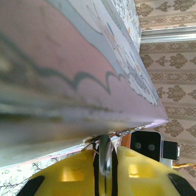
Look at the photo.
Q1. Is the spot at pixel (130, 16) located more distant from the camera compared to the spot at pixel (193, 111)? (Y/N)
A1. N.

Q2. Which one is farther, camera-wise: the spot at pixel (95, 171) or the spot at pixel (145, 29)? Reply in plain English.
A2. For the spot at pixel (95, 171) versus the spot at pixel (145, 29), the deeper object is the spot at pixel (145, 29).

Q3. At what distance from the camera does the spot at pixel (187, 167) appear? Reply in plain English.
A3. From the lens, the spot at pixel (187, 167) is about 56.5 cm away.

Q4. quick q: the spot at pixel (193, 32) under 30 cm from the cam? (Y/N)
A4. N.

